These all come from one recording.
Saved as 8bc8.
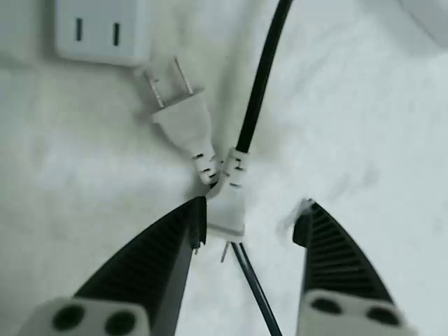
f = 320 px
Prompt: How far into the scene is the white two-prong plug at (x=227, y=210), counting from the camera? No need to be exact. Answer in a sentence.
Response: From where the picture was taken, the white two-prong plug at (x=227, y=210) is about 141 mm away.

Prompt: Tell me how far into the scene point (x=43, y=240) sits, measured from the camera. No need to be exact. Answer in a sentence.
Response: In this image, the depth of point (x=43, y=240) is roughly 151 mm.

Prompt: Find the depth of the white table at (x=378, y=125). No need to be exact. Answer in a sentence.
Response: The depth of the white table at (x=378, y=125) is 143 mm.

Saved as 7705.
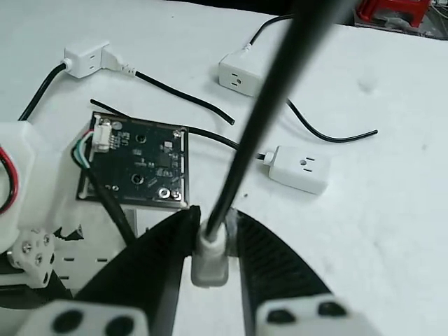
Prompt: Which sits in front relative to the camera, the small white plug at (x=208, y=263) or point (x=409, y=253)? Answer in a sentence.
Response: Of the two, the small white plug at (x=208, y=263) and point (x=409, y=253), the one nearest the camera is the small white plug at (x=208, y=263).

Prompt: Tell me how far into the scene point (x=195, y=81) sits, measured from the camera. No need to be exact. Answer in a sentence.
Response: Point (x=195, y=81) lies at roughly 344 mm from the camera.

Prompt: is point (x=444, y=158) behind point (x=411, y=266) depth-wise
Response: Yes

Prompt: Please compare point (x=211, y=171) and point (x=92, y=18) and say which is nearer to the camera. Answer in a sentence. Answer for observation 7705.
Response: Out of point (x=211, y=171) and point (x=92, y=18), closest to the camera is point (x=211, y=171).

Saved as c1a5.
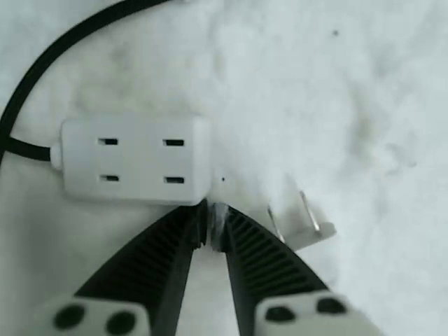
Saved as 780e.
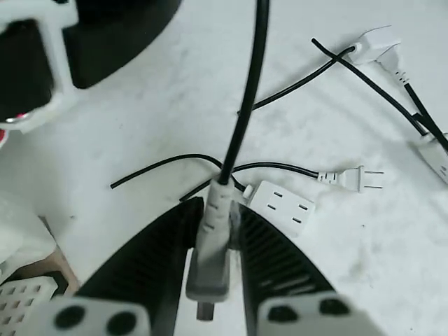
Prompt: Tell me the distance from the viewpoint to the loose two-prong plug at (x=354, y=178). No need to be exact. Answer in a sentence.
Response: Along the camera's viewing axis, the loose two-prong plug at (x=354, y=178) is 273 mm out.

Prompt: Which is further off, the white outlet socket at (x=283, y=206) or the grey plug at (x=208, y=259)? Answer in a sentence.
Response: Depth comparison of the white outlet socket at (x=283, y=206) and the grey plug at (x=208, y=259): the farther is the white outlet socket.

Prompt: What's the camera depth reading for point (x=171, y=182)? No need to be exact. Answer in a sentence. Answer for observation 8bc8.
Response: Seen from the camera, point (x=171, y=182) lies at a depth of 145 mm.

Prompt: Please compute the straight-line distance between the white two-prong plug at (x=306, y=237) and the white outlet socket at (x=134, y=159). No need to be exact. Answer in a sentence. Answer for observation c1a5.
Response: The segment joining the white two-prong plug at (x=306, y=237) and the white outlet socket at (x=134, y=159) has a length of 74 mm.

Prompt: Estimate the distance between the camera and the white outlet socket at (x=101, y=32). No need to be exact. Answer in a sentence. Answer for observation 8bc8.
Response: Along the camera's viewing axis, the white outlet socket at (x=101, y=32) is 112 mm out.

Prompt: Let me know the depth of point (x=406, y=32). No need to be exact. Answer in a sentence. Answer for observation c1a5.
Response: The distance between the lens and point (x=406, y=32) is 108 mm.

